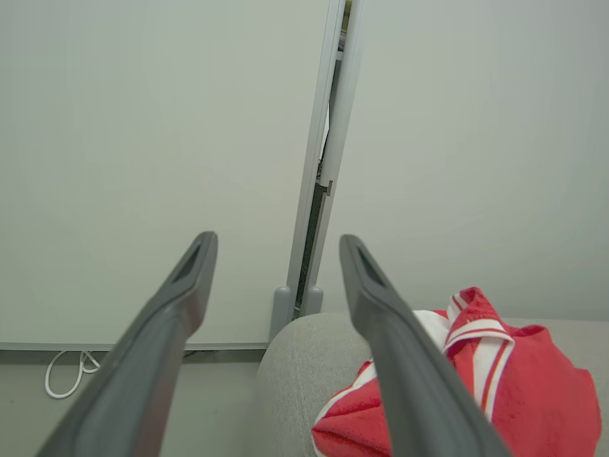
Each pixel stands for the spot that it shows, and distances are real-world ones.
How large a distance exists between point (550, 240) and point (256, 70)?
2.872 ft

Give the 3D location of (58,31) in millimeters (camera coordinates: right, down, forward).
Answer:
(-405, -326, 462)

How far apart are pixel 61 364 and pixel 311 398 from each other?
703mm

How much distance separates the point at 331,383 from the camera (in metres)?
0.342

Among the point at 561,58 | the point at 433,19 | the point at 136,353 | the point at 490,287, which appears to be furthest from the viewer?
the point at 490,287

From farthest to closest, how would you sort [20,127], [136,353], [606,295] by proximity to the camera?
[606,295]
[20,127]
[136,353]

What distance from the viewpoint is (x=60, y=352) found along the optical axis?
2.337ft

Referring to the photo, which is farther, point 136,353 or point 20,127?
point 20,127

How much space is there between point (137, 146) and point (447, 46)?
0.630 m

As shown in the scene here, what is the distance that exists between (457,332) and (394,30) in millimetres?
562

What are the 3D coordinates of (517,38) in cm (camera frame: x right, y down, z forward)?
(43.4, -38.8, 64.1)

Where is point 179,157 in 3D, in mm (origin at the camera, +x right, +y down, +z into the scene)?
(-241, -137, 578)

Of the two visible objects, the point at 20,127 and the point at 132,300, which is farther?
the point at 132,300

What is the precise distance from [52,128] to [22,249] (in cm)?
25.2

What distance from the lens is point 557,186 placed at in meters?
0.804

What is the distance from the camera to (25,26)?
17.61 inches

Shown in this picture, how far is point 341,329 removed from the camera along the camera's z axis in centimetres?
43.7

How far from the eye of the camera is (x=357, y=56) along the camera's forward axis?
0.590m

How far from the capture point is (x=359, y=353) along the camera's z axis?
0.384 metres

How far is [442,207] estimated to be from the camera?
75.4 cm

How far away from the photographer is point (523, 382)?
9.13 inches

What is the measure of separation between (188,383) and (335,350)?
499 millimetres

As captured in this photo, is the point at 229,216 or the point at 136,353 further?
the point at 229,216
